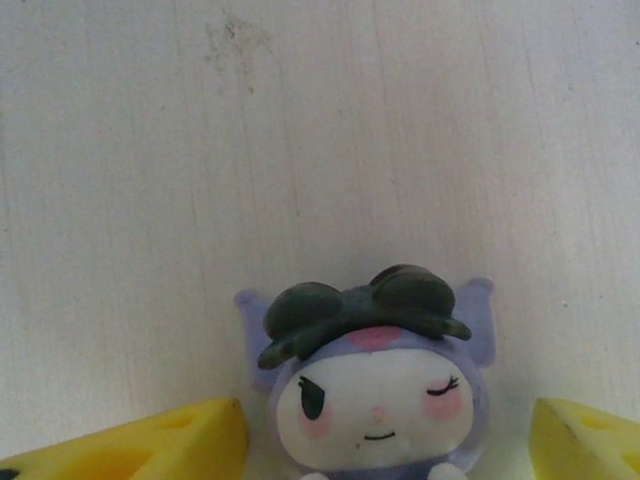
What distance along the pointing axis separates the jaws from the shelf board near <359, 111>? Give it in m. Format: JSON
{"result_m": 0.034}
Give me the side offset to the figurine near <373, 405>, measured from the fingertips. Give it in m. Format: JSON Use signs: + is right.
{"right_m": -0.002}
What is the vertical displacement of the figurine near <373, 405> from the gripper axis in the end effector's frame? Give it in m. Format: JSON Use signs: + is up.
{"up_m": 0.018}
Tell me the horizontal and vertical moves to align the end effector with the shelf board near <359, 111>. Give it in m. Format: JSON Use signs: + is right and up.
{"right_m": -0.006, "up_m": 0.055}
